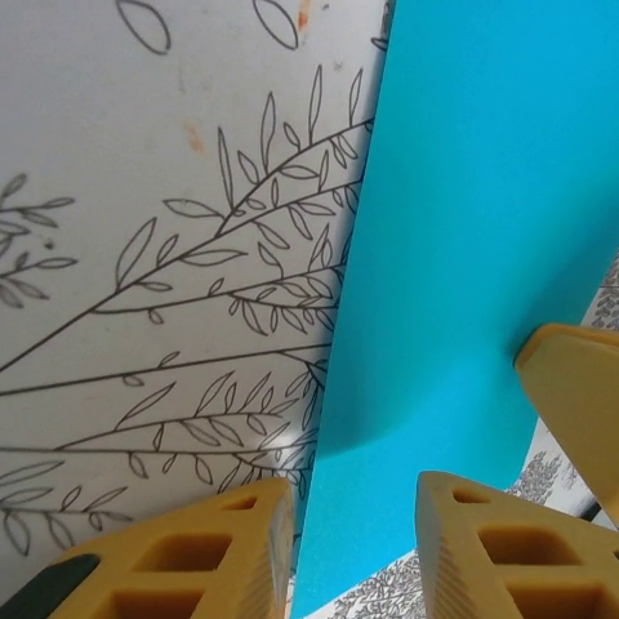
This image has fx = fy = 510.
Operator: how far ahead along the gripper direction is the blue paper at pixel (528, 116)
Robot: Looks like 3.3 cm.
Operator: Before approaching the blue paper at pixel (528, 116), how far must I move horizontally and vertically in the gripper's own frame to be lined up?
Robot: Move the gripper 3.3 cm right and 6.4 cm up.
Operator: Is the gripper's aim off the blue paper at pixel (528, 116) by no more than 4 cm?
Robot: No
